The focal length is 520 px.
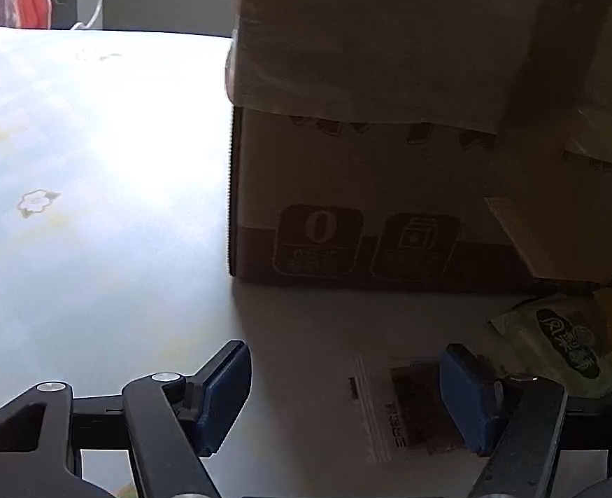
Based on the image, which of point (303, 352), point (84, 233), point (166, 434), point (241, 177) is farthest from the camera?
point (84, 233)

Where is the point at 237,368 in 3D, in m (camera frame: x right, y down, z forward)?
(-0.017, 0.030, 0.129)

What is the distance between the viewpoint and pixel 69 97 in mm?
358

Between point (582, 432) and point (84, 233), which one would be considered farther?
point (84, 233)

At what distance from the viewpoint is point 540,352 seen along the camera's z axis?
224 millimetres

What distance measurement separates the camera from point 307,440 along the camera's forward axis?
197mm

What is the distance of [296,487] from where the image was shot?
0.182m

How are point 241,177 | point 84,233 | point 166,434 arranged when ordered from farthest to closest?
1. point 84,233
2. point 241,177
3. point 166,434

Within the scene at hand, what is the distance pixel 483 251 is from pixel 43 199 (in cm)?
24.0

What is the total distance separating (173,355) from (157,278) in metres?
0.045

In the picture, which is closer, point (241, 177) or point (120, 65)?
point (241, 177)

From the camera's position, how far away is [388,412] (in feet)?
0.684

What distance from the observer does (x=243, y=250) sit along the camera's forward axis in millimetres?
233

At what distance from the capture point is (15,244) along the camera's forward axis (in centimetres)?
24.8

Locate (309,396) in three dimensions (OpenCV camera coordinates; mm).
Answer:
(1, 61, 211)

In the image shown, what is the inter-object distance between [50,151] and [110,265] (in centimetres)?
11.5

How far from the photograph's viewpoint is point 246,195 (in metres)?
0.211

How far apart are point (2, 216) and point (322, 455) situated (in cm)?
21.4

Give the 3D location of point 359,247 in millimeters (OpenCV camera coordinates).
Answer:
(24, -1, 233)

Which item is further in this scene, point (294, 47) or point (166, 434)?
point (294, 47)

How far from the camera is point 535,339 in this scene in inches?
9.05

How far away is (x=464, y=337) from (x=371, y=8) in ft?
0.518

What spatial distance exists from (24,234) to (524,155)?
0.249m
